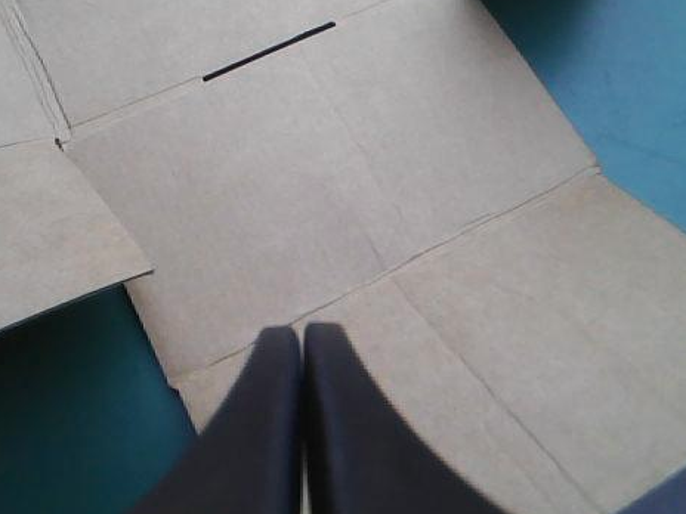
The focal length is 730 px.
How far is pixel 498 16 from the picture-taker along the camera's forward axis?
0.967 feet

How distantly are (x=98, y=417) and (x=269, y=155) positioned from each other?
0.107 metres

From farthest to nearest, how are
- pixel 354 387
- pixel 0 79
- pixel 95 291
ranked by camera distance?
pixel 0 79 > pixel 95 291 > pixel 354 387

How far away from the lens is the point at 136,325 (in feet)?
0.807

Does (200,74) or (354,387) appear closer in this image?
(354,387)

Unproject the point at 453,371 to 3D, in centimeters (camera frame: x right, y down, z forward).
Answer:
(3.6, 3.8, 25.2)

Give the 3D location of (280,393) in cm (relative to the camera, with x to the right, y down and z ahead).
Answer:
(-0.8, 1.7, 9.4)

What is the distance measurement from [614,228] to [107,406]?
0.186 meters

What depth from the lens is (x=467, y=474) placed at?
24.3 centimetres

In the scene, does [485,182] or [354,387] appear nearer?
[354,387]

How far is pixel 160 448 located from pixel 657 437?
159 mm

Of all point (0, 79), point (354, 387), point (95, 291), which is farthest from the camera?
point (0, 79)

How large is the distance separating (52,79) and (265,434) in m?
0.227

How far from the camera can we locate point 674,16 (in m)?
0.301

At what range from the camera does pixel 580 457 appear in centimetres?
24.8

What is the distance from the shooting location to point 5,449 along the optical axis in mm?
232

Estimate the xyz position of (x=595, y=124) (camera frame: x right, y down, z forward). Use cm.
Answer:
(9.6, -5.1, 28.5)

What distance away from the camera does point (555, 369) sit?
0.839ft

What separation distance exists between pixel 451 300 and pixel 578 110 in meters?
0.093

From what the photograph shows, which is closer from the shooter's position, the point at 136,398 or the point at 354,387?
the point at 354,387

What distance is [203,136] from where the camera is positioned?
0.268m

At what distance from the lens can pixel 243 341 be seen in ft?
0.816

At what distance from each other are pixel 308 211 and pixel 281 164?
0.021m
